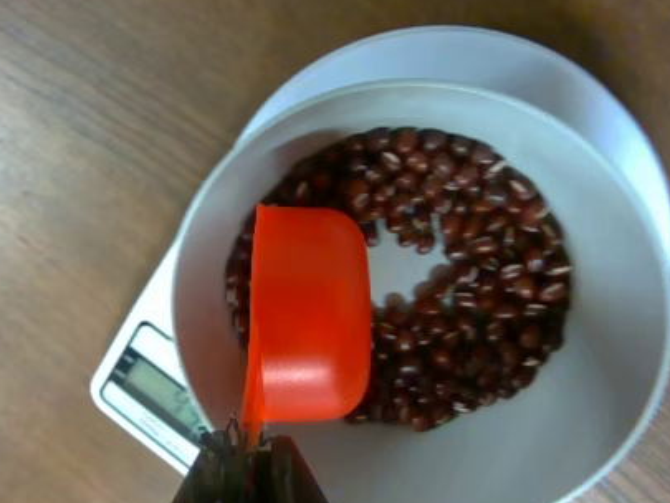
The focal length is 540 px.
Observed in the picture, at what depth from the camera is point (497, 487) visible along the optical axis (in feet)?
0.499

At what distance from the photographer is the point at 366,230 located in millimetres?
167

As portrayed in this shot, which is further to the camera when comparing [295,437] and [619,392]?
[295,437]

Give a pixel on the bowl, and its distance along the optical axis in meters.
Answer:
(596, 401), 0.145 meters

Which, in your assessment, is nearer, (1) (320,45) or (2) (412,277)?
(2) (412,277)

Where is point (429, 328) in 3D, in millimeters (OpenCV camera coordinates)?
(29, 24, 173)

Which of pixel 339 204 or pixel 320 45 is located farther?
pixel 320 45

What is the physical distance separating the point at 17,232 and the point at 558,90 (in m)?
0.229

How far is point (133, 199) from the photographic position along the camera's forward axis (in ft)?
0.742

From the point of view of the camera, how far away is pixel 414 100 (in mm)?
131

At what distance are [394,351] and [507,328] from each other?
0.113 ft

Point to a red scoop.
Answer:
(305, 315)

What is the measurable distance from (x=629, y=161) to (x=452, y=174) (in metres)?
0.049

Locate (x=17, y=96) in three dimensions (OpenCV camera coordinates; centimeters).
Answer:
(-14.1, -6.9, 22.2)

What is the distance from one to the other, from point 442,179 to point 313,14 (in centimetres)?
8.7

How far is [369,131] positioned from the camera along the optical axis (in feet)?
0.510

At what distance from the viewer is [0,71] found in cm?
22.0

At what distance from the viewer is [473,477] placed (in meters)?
0.158

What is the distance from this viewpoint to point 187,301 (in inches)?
5.73
